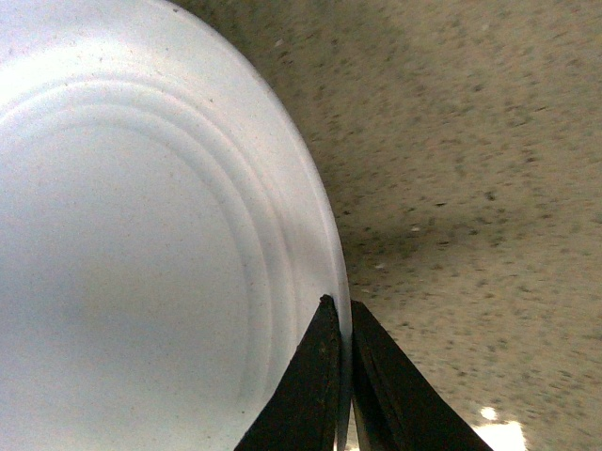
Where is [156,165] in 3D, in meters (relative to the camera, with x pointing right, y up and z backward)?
(-0.050, 0.022, -0.130)

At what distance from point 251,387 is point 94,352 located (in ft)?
0.195

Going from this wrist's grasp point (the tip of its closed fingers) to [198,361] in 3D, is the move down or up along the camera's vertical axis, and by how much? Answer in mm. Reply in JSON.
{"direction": "down", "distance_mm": 21}

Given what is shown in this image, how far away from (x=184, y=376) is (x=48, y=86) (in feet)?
0.392

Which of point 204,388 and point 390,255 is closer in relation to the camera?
point 204,388

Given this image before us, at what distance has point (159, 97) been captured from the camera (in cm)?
13.0

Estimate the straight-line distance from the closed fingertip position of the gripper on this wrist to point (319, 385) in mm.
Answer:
32

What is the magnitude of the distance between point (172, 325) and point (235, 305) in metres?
0.023

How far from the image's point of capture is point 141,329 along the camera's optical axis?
0.418 ft

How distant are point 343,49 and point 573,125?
0.316 feet

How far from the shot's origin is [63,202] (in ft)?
0.448

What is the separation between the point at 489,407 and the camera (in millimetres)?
144

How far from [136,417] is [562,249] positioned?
6.66 inches

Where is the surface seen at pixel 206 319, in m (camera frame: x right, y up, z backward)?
(-0.031, -0.030, -0.123)

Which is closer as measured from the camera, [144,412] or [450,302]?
[144,412]

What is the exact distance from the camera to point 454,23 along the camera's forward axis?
0.500 feet

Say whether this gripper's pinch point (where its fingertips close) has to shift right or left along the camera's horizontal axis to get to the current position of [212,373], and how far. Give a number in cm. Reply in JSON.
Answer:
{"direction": "left", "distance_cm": 3.7}

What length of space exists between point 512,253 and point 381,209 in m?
0.054

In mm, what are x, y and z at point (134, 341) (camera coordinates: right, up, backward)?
(-58, -39, -128)

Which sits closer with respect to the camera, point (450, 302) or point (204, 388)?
point (204, 388)

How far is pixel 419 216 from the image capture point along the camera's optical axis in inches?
5.88

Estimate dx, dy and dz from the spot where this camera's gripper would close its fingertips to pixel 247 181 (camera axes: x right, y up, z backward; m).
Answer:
(-0.025, 0.038, -0.022)

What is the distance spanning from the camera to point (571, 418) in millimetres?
141

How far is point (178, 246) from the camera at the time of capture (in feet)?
0.413

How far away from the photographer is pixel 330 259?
3.69 inches
